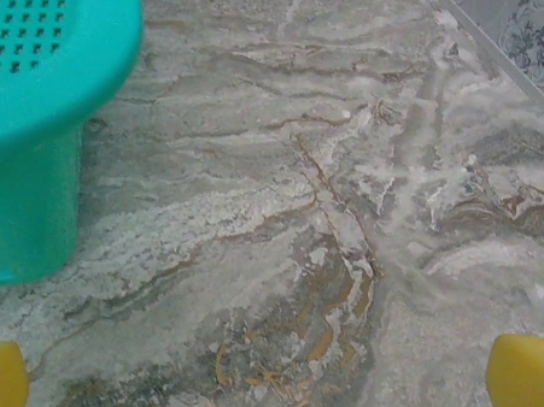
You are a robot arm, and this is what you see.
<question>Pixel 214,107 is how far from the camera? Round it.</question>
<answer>0.23 metres</answer>
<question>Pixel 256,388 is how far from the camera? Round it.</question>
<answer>0.15 metres</answer>
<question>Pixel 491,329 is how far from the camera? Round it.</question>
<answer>0.17 metres</answer>
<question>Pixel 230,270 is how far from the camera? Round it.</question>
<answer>0.18 metres</answer>
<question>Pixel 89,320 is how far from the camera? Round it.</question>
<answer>0.16 metres</answer>
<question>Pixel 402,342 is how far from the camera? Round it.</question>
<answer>0.17 metres</answer>
